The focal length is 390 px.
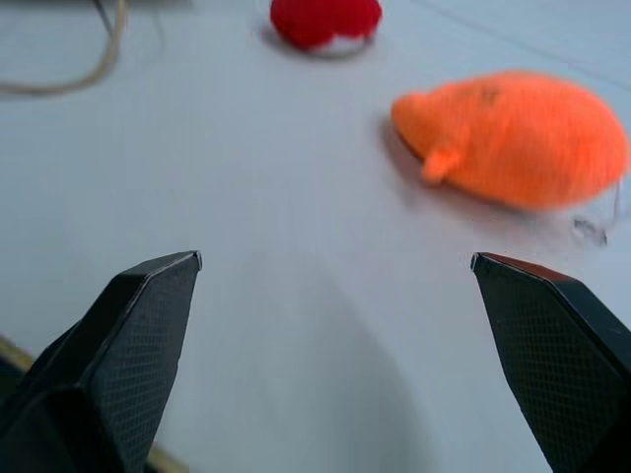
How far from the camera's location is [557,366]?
6.8 cm

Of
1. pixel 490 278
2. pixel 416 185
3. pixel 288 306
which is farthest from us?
pixel 416 185

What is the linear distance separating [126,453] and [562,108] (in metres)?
0.189

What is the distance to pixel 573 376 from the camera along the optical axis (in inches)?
2.51

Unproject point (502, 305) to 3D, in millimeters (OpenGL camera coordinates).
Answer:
(43, -16, -88)

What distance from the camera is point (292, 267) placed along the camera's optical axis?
0.523 feet

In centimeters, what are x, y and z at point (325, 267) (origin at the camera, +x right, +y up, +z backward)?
(0.6, -1.4, -16.2)

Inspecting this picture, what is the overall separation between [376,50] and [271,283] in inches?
8.58

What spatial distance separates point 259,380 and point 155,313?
0.211ft

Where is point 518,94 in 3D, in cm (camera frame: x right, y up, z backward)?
(8.9, 6.0, -16.7)

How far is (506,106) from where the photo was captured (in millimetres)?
166

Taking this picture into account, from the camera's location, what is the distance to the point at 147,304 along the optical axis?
0.232 feet

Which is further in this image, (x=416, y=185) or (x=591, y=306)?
(x=416, y=185)

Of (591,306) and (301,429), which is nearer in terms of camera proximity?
(591,306)

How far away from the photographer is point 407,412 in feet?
0.410

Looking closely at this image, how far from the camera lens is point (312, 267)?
161 millimetres

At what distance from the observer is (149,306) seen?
0.235 ft

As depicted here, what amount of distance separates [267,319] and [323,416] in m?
0.038

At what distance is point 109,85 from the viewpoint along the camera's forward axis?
0.218 m

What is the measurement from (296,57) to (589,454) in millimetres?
265

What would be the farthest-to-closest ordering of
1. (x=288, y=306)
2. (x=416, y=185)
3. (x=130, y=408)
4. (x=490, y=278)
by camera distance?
(x=416, y=185) → (x=288, y=306) → (x=490, y=278) → (x=130, y=408)
